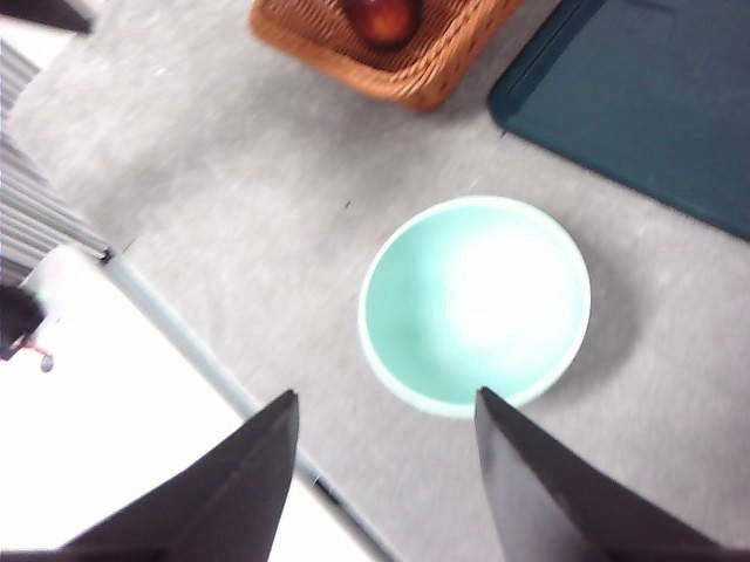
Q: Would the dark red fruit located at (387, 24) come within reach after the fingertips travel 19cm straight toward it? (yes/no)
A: No.
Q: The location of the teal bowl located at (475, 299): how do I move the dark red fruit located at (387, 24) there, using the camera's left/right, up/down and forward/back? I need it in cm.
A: Right 5.5cm / down 20.1cm / back 5.9cm.
